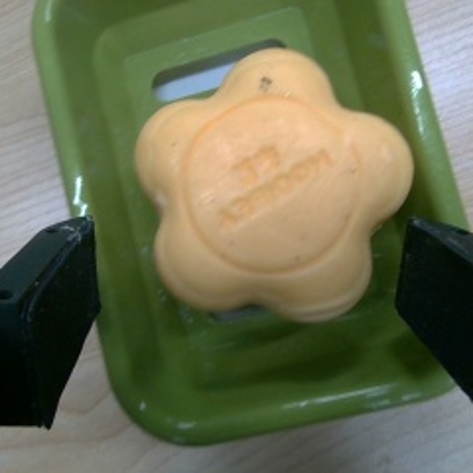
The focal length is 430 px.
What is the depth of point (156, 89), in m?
0.132
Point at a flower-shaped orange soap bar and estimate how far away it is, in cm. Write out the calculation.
Position in the image: (276, 172)
Opposite edges: (210, 311), (316, 65)
Size in the image = √((316 - 210)² + (311 - 65)²) = 268 px
Actual size ≈ 5.7 cm
Distance from the camera = focal length × actual size / size in the image = 430 × 5.7 / 268 = 9.1 cm
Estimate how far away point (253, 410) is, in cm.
10.0
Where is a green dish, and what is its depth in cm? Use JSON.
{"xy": [217, 381], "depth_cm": 11.7}
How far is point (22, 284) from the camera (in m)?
0.067
